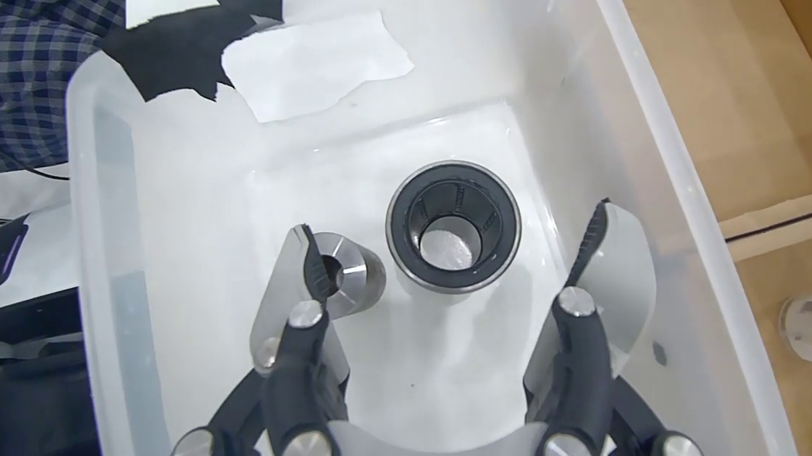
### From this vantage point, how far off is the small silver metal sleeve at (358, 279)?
around 5.7 inches

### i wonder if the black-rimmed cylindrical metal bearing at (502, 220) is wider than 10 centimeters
no

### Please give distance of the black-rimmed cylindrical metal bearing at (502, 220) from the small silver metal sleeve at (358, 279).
around 2.6 inches

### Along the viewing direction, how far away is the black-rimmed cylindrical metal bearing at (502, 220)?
around 5.2 inches

